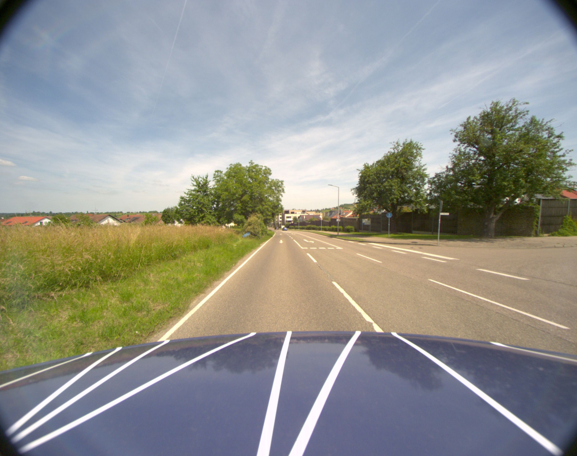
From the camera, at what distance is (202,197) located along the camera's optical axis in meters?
30.5

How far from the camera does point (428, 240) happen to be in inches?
722

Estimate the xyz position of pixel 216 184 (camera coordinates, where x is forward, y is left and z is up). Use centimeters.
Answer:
(3230, 1139, 684)

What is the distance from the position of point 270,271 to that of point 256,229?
15.2 meters

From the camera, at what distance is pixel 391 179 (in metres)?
25.1

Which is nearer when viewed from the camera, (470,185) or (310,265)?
(310,265)

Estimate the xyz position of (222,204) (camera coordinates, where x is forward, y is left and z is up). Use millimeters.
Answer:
(29521, 9598, 3344)

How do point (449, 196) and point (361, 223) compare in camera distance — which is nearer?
point (449, 196)

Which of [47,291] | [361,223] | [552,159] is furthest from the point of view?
[361,223]

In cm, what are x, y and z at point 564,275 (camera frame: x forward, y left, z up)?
(698, -955, -166)

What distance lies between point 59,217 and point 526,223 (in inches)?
2483

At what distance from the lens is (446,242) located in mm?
16912

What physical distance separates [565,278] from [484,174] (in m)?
14.4

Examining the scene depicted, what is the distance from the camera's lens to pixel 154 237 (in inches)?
290

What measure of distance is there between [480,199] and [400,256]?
38.8ft

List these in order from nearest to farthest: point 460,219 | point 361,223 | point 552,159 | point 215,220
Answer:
point 552,159
point 460,219
point 215,220
point 361,223

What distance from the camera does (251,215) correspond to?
32.2 meters

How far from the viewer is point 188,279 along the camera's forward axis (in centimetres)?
600

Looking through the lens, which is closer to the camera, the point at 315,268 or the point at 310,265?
the point at 315,268

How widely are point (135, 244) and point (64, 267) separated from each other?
1479mm

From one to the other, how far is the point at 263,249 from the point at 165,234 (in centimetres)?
789

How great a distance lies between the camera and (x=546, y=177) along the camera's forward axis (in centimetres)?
1383

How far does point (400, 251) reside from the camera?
1356 cm
